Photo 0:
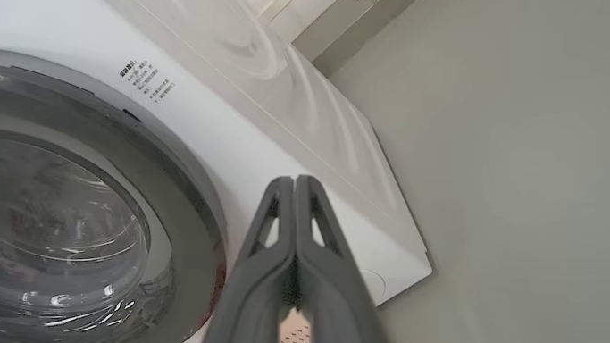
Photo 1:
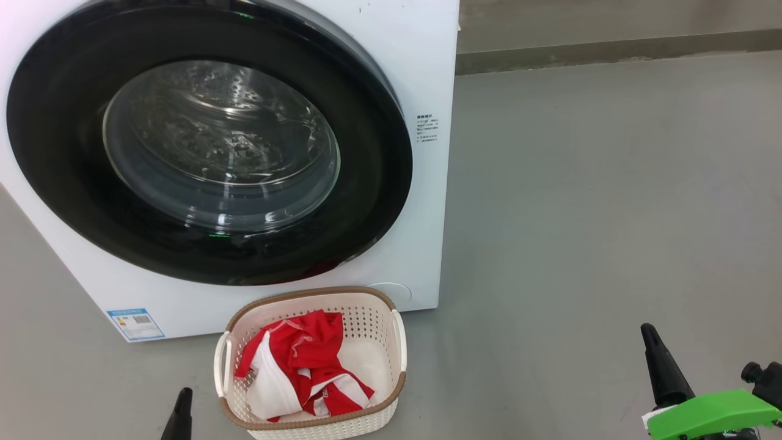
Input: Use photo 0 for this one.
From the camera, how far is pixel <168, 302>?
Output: 59.3cm.
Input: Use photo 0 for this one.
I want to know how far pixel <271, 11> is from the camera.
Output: 128.5cm.
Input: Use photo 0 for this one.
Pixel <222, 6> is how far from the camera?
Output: 66.9cm.
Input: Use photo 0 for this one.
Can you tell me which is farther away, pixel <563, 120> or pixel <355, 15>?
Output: Pixel <355, 15>.
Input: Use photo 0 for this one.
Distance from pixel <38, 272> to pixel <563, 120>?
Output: 81.8cm.
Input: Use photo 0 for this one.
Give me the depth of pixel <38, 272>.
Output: 63.3cm.
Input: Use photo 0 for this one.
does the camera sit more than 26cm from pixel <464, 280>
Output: Yes.
